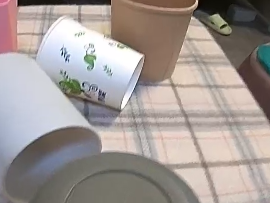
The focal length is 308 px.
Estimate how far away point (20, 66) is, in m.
0.208
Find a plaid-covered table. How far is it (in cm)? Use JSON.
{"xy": [177, 138], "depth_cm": 26.4}
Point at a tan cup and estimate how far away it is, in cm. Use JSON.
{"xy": [153, 23], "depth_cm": 26.5}
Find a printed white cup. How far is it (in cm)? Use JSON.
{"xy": [89, 64], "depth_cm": 24.6}
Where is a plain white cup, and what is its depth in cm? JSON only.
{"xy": [27, 123], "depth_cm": 16.9}
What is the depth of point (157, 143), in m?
0.258
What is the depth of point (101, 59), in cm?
24.6
